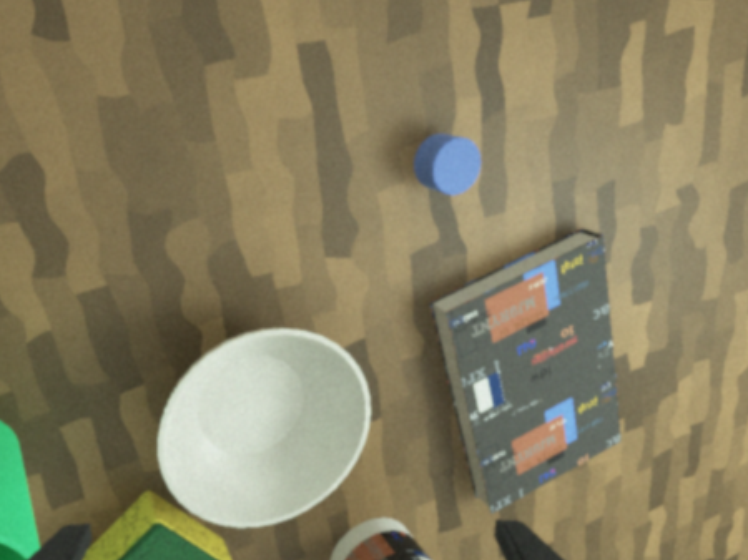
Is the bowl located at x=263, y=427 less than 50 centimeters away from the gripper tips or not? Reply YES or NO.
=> YES
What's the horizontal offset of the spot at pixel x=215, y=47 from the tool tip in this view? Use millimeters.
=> 37 millimeters to the left
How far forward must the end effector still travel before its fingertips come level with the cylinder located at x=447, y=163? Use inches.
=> 10.1 inches
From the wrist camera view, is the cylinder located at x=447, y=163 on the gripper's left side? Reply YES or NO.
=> NO
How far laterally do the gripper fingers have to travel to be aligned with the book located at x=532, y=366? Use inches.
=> 6.4 inches to the right
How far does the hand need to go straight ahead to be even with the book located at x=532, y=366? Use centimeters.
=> 29.5 centimeters
